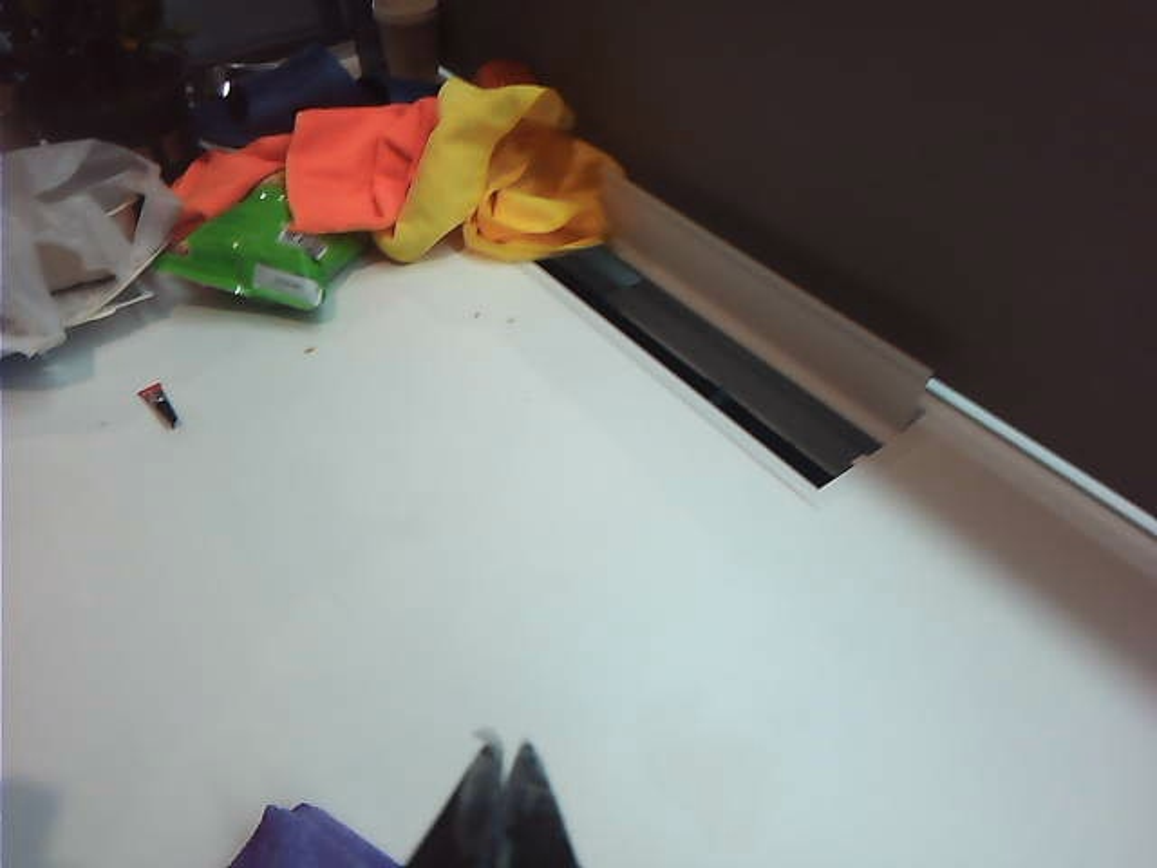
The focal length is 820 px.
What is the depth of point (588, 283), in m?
0.738
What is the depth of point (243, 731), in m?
0.445
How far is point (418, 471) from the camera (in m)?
0.579
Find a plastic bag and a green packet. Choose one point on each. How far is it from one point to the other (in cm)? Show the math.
Plastic bag: pixel (62, 226), depth ≈ 62.8 cm
Green packet: pixel (255, 255), depth ≈ 67.6 cm
Offset across the image ≈ 12.9 cm
Depth offset = 67.6 - 62.8 = 4.8 cm
Straight-line distance = √(offset across the image² + depth offset²) = √(12.9² + 4.8²) = 13.8 cm
